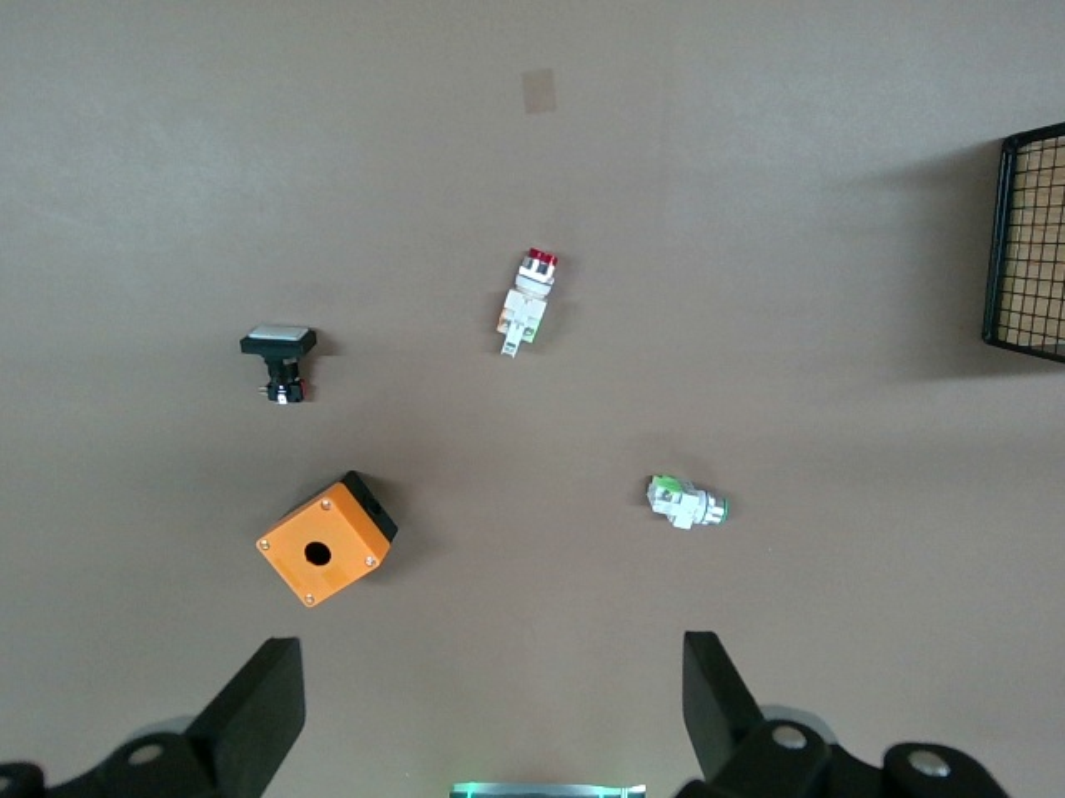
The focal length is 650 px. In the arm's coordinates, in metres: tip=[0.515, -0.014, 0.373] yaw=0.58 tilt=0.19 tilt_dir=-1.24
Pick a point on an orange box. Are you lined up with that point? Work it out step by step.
Orange box: pixel (335, 539)
Spot straight below the gripper: (545, 358)
Error right in the image ≈ -0.165 m
Error up in the image ≈ -0.130 m
Image right, in the arm's axes = (cos(yaw), sin(yaw)) = (cos(0.58), sin(0.58)) = (0.836, 0.548)
Image up, in the arm's axes = (-sin(yaw), cos(yaw)) = (-0.548, 0.836)
Move = error right × image right + error up × image up = -0.165 × (0.836, 0.548) + (-0.130) × (-0.548, 0.836) = (-0.067, -0.199) m
Goal = tip + move = (0.515, -0.014) + (-0.067, -0.199) = (0.448, -0.213) m
Length of the move = √((-0.067)² + (-0.199)²) = 0.210 m
Lined up (within 0.02 m)? 0.210 ≥ 0.02, so no
